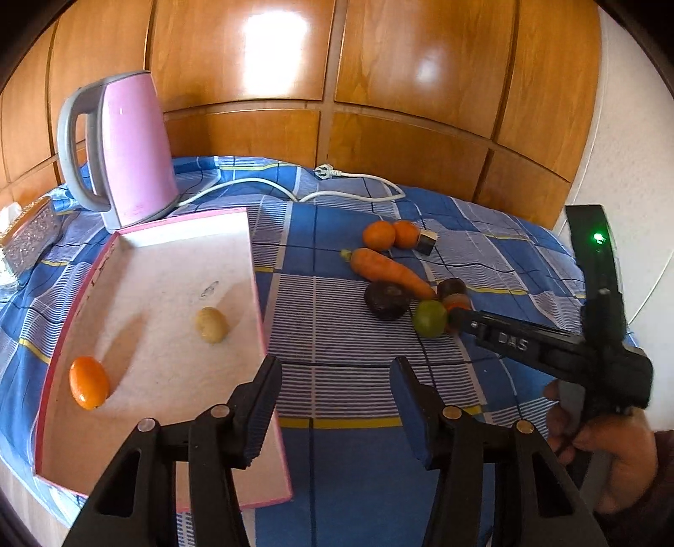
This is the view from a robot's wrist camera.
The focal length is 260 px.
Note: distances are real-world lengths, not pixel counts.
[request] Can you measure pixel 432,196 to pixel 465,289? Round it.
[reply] Between pixel 432,196 and pixel 465,289, the distance is 32 centimetres.
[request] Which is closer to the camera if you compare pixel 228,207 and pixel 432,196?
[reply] Weighing pixel 228,207 against pixel 432,196 for camera distance, the nearer is pixel 228,207.
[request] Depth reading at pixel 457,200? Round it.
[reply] From the viewpoint of this photo, pixel 457,200 is 49 centimetres away.
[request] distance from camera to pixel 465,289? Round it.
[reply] Pixel 465,289 appears at a camera distance of 23 centimetres.
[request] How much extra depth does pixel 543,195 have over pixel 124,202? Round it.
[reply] Behind pixel 124,202, at a greater camera distance, sits pixel 543,195, by 27 centimetres.
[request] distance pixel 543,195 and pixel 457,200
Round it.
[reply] The distance from pixel 543,195 to pixel 457,200 is 35 centimetres.
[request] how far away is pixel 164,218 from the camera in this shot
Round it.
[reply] The distance from the camera to pixel 164,218 is 32 centimetres.
